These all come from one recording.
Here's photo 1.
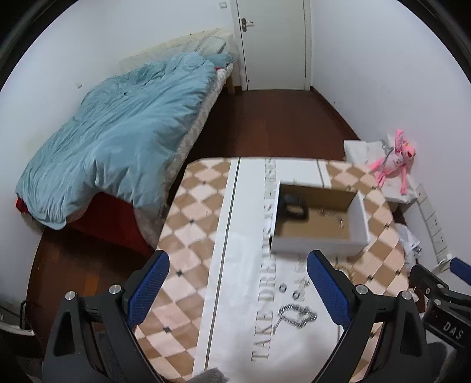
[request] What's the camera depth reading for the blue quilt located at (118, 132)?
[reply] ~40.4 centimetres
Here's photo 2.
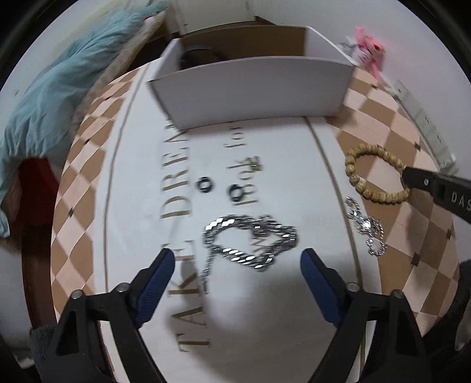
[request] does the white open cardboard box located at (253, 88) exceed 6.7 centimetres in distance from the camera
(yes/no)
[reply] yes
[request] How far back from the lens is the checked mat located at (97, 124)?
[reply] ~22.1 centimetres
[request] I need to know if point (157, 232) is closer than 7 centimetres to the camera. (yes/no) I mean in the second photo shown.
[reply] no
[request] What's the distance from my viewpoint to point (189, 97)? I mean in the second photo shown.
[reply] ~13.8 centimetres
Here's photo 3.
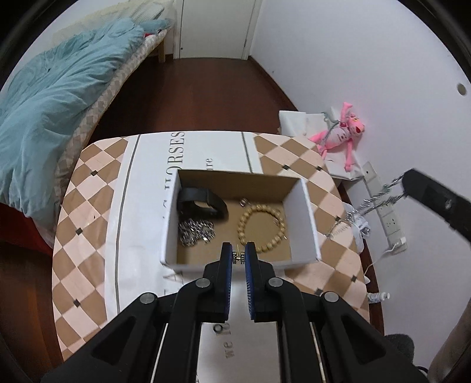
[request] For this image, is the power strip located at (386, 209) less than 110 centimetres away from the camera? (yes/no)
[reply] yes
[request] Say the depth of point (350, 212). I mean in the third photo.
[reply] ~69.3 centimetres
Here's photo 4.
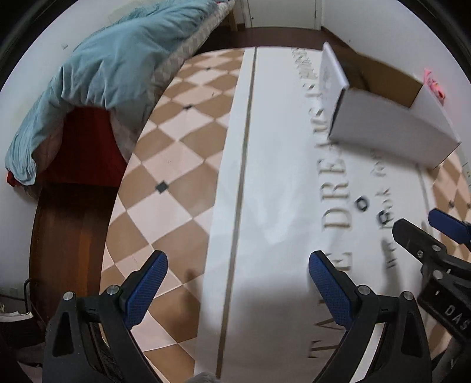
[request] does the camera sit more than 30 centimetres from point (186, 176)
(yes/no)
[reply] no
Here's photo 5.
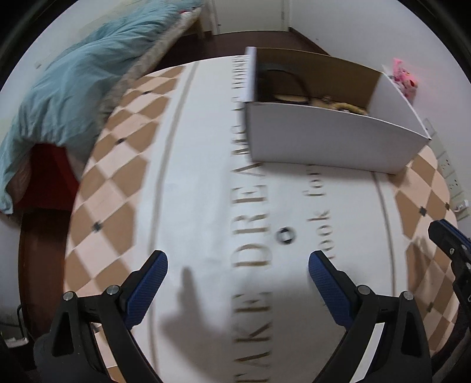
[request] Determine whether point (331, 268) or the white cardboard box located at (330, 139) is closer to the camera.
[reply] point (331, 268)
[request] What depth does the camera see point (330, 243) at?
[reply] ~13.3 centimetres
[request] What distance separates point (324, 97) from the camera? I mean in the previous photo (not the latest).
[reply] ~17.2 centimetres
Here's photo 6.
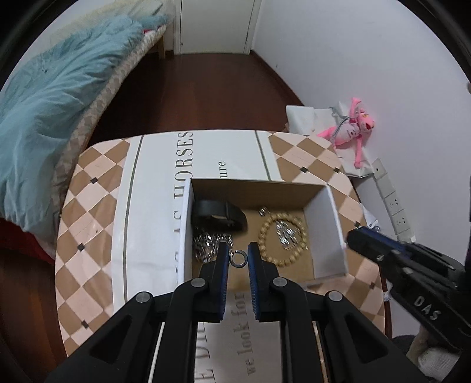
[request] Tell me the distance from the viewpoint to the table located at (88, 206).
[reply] ~22.3 centimetres
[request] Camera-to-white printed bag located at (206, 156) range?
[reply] ~29.8 centimetres
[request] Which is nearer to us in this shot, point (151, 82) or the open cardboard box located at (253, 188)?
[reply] the open cardboard box located at (253, 188)
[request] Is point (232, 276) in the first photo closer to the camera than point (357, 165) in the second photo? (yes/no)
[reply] no
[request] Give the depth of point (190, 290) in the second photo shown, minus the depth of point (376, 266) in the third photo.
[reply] -51.1 centimetres
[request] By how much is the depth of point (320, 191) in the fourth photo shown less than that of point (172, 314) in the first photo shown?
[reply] 12.3 centimetres
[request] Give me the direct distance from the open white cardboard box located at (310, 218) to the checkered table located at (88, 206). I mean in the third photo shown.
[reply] ~35.4 centimetres
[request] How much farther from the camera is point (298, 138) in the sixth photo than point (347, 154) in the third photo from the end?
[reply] 19.9 centimetres
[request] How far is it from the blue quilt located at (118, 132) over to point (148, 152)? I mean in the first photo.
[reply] ~12.4 centimetres
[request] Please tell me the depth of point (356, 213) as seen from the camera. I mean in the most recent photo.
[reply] ~29.1 centimetres
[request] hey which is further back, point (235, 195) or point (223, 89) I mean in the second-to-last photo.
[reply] point (223, 89)
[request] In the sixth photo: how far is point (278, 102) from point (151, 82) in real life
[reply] ~106.6 centimetres
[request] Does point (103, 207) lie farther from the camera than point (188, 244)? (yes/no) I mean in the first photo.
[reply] yes
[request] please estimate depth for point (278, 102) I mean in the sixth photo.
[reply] ~121.3 centimetres
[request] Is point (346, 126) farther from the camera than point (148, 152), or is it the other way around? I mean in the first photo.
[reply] point (346, 126)
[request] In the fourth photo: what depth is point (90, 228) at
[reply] ~69.8 centimetres
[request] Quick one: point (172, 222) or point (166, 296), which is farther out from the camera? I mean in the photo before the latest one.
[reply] point (172, 222)
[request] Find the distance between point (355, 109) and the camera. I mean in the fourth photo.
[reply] ~11.9 centimetres
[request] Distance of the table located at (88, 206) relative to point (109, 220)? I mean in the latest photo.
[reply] ~5.4 centimetres
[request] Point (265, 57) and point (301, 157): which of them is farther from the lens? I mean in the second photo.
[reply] point (301, 157)
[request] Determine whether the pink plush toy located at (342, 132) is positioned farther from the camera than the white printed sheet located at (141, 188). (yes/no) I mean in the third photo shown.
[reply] yes
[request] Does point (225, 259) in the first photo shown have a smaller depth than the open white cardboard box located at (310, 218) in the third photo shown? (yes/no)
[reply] no
